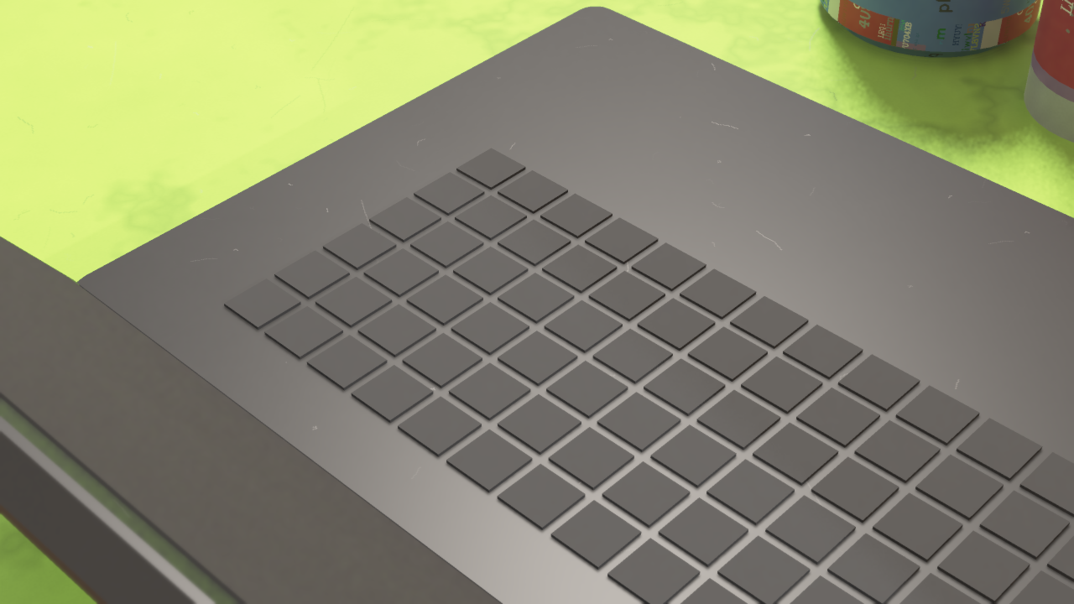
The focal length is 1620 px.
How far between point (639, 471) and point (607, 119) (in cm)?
16.9

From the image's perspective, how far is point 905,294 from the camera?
47.9 centimetres

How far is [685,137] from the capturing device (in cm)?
54.5

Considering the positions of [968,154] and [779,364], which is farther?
[968,154]

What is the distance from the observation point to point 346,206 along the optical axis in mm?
517

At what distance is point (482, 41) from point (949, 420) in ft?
0.855

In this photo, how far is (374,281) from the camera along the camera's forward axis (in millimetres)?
487

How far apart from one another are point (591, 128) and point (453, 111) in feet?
0.160

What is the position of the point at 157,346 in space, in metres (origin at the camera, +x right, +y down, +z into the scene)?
(-0.104, 0.012, 0.445)

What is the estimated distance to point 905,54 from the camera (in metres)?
0.607

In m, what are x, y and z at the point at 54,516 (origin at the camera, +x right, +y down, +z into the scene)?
(-0.052, 0.023, 0.175)

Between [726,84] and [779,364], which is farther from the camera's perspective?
[726,84]

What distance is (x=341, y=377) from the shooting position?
453mm

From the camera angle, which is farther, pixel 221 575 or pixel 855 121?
pixel 855 121

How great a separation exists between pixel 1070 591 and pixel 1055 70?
0.227 m

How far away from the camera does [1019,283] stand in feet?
1.582

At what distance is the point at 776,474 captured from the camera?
1.387ft

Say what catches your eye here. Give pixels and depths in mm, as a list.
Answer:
- laptop (563, 361): 457 mm
